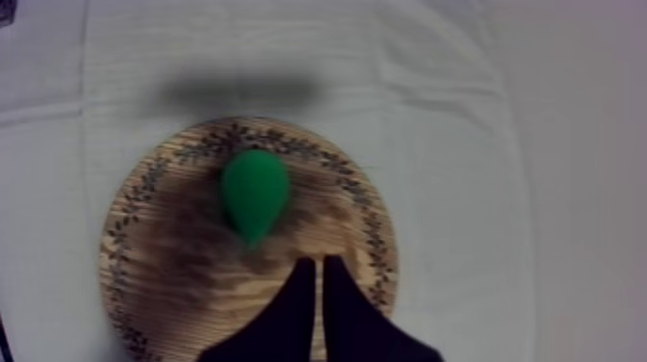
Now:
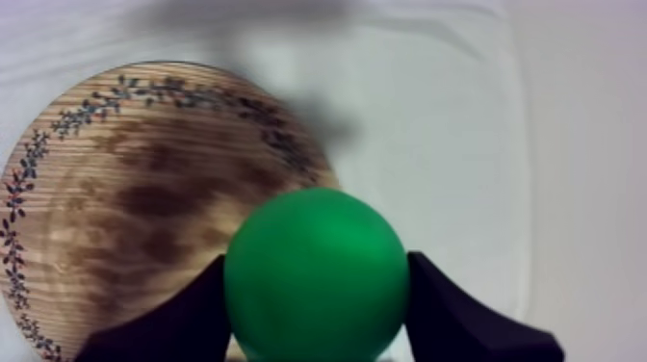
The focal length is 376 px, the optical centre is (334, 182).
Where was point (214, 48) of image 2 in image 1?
[305, 113]
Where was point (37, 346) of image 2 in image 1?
[124, 336]
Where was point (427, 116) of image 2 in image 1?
[452, 174]
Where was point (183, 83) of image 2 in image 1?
[282, 136]
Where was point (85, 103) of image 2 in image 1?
[204, 140]
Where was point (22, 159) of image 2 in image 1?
[143, 175]
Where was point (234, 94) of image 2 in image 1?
[318, 148]
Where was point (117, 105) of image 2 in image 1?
[231, 145]
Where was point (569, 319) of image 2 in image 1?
[569, 342]
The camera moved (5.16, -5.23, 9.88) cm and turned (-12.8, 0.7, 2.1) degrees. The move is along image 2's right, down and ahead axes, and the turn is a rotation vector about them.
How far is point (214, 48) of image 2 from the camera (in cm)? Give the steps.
In image 1: (305, 113)
Lens distortion: too large to triangulate
Estimated depth ~ 26.0 cm
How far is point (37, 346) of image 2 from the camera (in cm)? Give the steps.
In image 1: (124, 336)
Lens distortion: too large to triangulate
Estimated depth ~ 22.3 cm
